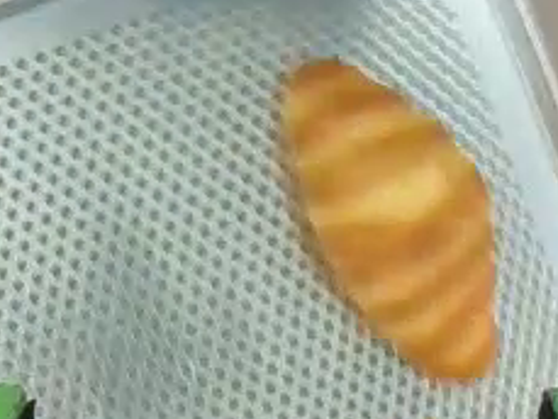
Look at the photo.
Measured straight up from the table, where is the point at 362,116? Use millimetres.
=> 38
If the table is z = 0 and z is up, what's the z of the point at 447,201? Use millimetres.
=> 50
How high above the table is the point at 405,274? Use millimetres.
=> 45
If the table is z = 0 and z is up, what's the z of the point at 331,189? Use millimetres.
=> 37
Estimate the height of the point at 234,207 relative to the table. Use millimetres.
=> 0
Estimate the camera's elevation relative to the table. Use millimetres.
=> 355
